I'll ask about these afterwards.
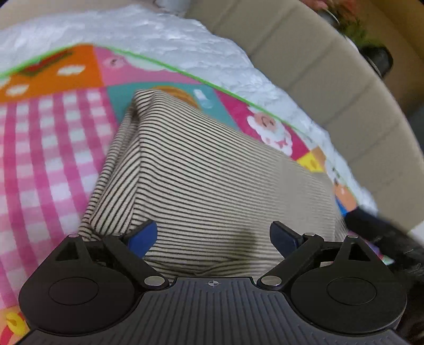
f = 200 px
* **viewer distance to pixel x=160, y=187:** 12.2 centimeters.
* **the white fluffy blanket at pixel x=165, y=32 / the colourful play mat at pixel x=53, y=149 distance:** 42.8 centimeters.
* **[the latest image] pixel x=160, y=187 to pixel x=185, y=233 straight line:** 3.4 centimeters.
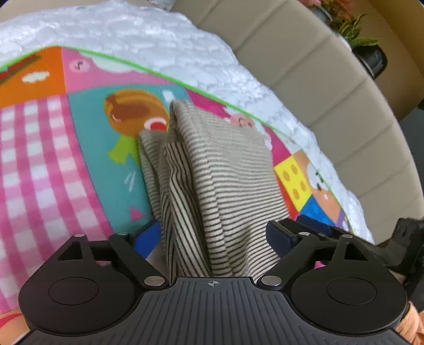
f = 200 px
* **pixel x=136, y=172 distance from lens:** 19.3 centimeters.
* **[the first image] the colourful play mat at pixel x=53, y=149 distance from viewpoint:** 13.5 centimeters.
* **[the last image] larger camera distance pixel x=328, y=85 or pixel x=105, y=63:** Pixel x=328, y=85.
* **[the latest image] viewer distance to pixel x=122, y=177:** 18.1 centimeters.
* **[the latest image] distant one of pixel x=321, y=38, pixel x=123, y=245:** Pixel x=321, y=38.
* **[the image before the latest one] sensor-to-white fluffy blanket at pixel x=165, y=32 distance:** 39.6 centimeters.
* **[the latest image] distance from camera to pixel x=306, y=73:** 54.2 centimeters.
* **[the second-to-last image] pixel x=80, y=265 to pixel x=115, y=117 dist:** 17.4 centimeters.
